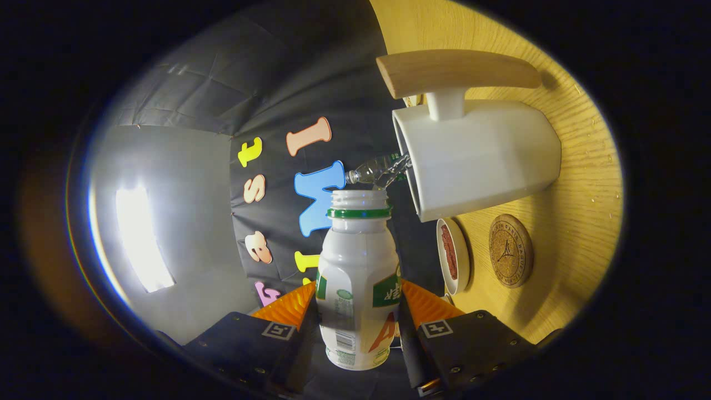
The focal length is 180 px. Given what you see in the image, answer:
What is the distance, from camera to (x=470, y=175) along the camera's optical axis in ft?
0.202

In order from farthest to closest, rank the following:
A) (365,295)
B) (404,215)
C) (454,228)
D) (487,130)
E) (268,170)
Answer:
1. (268,170)
2. (404,215)
3. (454,228)
4. (365,295)
5. (487,130)

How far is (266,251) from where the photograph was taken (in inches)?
40.11

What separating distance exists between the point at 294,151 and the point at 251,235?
712 millimetres

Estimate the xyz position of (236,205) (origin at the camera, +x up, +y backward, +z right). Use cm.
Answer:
(1.5, -112.6, -91.2)

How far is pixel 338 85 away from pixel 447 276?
39.30 inches

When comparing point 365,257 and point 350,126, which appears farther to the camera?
point 350,126

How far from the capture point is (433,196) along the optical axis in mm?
70

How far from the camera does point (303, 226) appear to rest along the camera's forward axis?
2.957 feet

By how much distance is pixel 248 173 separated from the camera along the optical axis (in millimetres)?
1060

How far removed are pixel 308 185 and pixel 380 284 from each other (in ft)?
2.810

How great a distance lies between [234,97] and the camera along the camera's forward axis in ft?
2.625

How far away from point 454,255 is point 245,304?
6.136 ft

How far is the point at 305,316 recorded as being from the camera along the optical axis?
0.271ft

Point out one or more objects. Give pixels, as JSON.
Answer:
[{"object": "cup", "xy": [483, 155]}, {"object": "wooden table", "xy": [577, 233]}, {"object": "bright panel", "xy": [141, 238]}]

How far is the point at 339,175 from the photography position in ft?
2.703

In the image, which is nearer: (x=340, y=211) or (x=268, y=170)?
(x=340, y=211)

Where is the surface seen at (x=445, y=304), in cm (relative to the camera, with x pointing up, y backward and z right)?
(-6.9, -8.8, 5.2)
